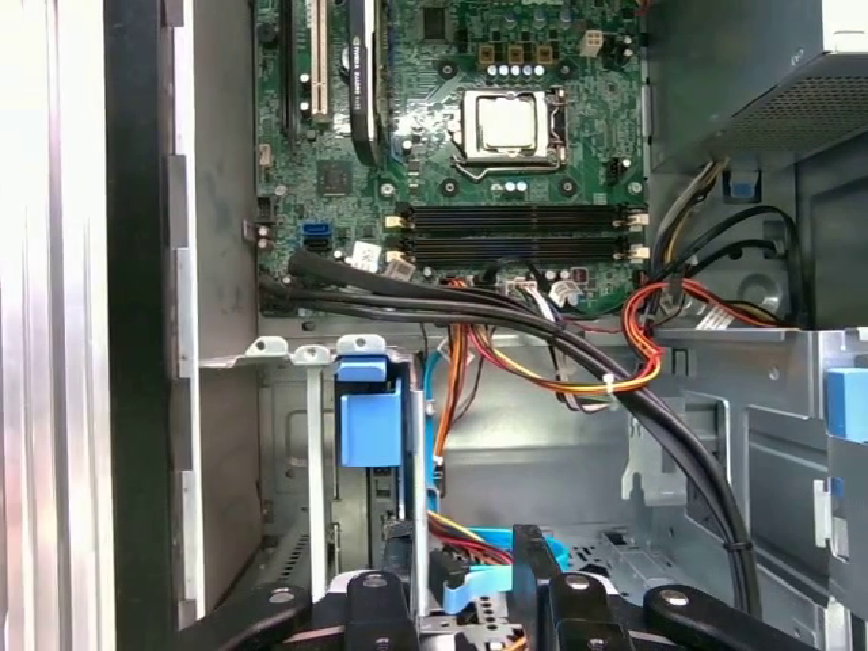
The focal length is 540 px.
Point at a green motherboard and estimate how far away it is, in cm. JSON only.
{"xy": [535, 80], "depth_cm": 33.9}
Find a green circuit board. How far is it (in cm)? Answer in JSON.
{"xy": [444, 46], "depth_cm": 33.9}
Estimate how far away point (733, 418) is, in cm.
25.3
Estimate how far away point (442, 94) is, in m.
0.34
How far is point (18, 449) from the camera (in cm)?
34.4
